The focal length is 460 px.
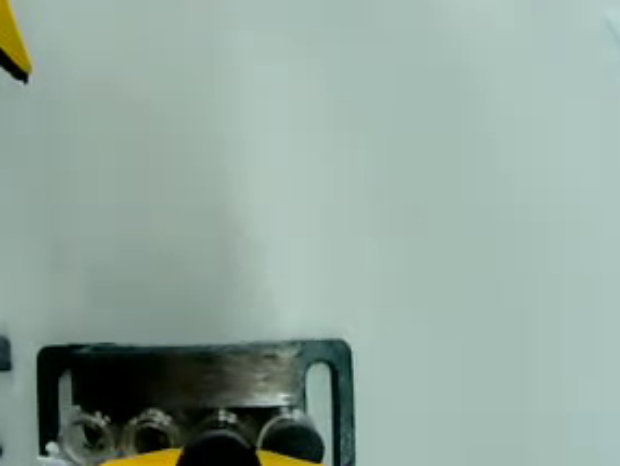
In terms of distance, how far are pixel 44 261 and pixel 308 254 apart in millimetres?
123

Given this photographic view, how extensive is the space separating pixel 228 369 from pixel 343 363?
6.3cm

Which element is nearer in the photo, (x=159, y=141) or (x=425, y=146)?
(x=159, y=141)

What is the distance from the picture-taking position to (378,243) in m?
0.218

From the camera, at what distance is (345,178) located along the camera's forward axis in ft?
0.732

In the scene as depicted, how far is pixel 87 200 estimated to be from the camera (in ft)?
0.647

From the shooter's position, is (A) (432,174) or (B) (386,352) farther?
(A) (432,174)

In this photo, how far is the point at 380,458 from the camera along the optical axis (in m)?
0.193

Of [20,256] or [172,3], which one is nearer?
[20,256]

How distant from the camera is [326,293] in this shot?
20.7cm

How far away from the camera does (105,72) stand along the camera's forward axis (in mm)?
216

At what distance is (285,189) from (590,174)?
0.661ft

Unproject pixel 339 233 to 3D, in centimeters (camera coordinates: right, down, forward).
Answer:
(1.4, 0.0, 21.6)

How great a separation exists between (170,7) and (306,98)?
97 millimetres

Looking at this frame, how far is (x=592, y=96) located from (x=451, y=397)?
23.3cm

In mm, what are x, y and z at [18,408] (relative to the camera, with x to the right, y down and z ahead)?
(-128, 82, 167)

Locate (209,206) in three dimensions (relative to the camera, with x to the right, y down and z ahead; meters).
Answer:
(-0.046, -0.012, 0.207)

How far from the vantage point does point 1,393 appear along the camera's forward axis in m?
0.166

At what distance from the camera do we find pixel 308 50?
0.240 metres

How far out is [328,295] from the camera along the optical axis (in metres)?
0.207

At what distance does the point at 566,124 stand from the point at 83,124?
0.952 feet
